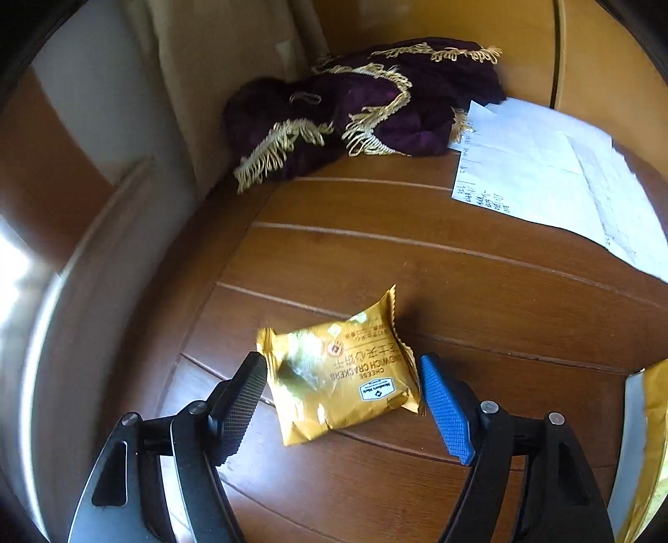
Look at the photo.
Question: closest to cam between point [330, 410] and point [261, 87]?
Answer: point [330, 410]

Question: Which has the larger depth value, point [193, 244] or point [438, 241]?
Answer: point [193, 244]

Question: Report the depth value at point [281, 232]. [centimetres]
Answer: 20.3 cm

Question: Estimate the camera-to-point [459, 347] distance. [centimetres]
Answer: 12.8 cm

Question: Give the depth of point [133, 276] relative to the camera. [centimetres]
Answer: 20.9 cm

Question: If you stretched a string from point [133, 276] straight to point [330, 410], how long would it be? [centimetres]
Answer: 25.1 cm

